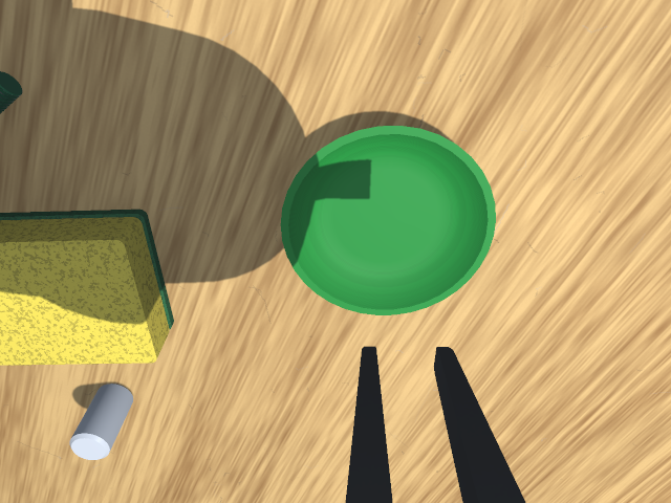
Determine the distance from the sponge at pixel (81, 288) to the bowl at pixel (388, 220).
roughly 12.1 centimeters

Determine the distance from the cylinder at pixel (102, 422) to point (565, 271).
roughly 22.0 centimeters

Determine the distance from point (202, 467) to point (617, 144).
roughly 26.4 centimeters

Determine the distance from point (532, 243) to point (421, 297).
roughly 5.1 centimeters

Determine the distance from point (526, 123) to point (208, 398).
roughly 19.8 centimeters

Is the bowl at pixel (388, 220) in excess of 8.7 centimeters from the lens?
yep

